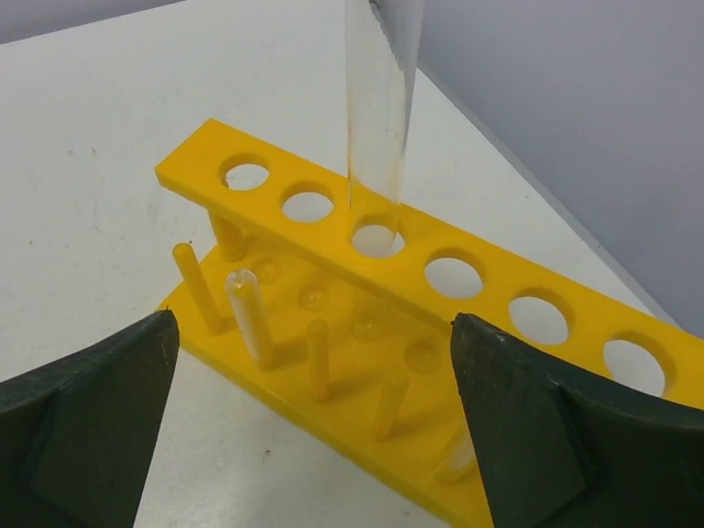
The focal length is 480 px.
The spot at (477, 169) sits 0.333 meters from the camera.
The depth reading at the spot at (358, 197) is 0.166 meters.
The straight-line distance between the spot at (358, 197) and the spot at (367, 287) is 0.034 meters.
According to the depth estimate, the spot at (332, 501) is 0.212 meters from the camera.
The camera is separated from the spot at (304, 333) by 0.242 meters.
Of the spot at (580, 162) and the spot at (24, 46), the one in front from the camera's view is the spot at (580, 162).
